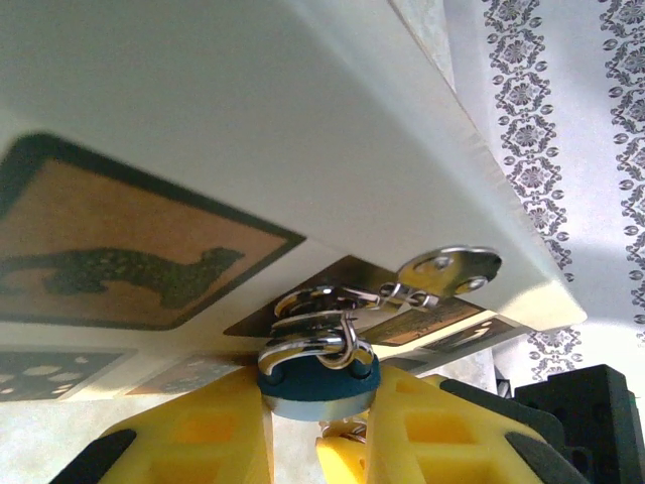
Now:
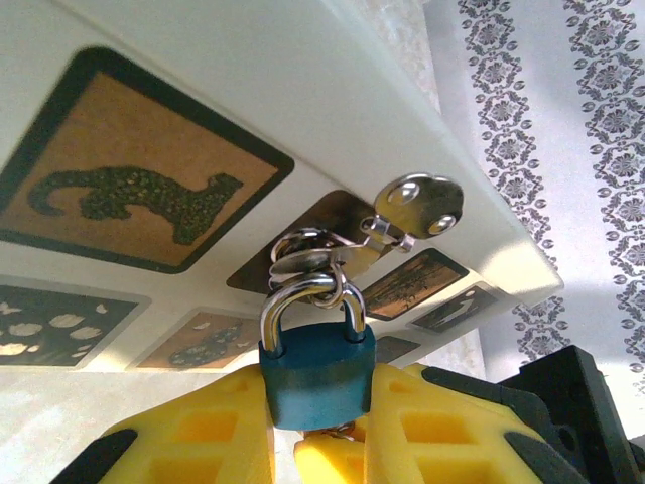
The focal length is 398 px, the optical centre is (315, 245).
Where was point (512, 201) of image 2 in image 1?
[528, 190]
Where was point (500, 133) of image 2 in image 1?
[518, 118]
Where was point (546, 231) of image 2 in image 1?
[562, 223]
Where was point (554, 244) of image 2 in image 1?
[569, 236]
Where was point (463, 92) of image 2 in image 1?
[479, 72]
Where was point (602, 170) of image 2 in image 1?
[625, 161]
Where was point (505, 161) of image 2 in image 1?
[522, 148]
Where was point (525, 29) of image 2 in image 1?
[551, 5]
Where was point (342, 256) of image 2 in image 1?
moved
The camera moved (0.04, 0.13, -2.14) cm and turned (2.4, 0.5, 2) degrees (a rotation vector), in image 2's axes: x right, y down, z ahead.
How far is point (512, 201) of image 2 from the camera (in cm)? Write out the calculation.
In image 1: (528, 190)
Lens distortion: small
Without the rotation = (528, 190) rotated by (-2.4, -0.5, -2) degrees = (521, 200)
Shift in x = 521 − 512 = 9 px, too small to triangulate
Depth ≈ 59.7 cm
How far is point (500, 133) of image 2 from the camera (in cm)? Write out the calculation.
In image 1: (518, 118)
Lens distortion: small
Without the rotation = (518, 118) rotated by (-2.4, -0.5, -2) degrees = (507, 130)
Shift in x = 507 − 500 = 7 px, too small to triangulate
Depth ≈ 60.1 cm
